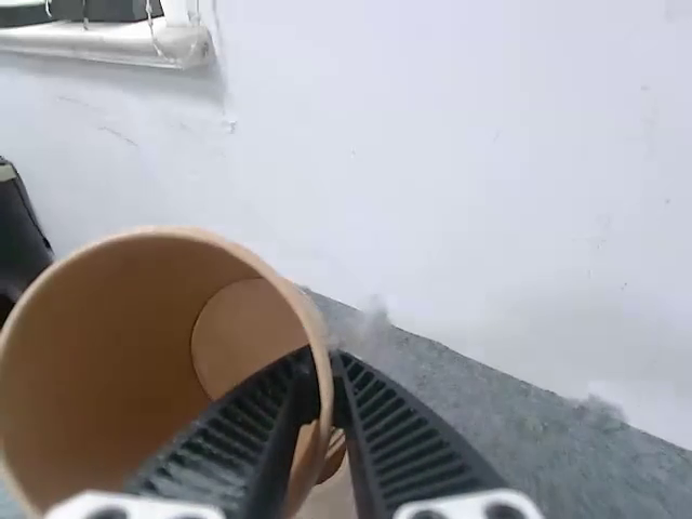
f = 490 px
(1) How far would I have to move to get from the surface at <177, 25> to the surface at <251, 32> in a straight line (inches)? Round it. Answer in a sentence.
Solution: My estimate is 4 inches.
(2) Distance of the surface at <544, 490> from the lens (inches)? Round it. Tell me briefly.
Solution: About 14 inches.
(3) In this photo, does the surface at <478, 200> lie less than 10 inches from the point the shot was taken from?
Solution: No
